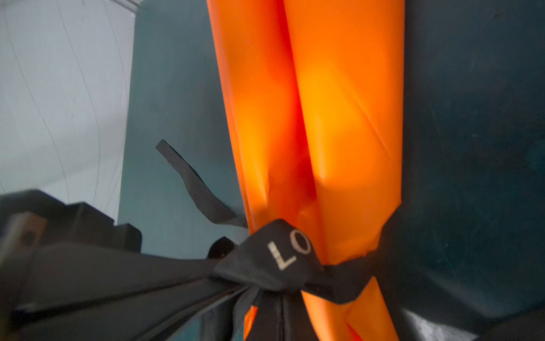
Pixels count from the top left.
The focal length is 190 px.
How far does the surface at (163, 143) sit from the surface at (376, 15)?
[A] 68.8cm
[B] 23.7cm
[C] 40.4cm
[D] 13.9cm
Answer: C
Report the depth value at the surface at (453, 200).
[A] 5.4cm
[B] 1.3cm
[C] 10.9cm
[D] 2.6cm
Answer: C
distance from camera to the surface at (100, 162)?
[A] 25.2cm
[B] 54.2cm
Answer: B
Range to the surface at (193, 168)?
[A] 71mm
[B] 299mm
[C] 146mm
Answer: B
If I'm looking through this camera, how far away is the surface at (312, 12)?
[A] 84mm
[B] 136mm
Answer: A
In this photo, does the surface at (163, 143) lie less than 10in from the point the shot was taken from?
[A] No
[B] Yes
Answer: A
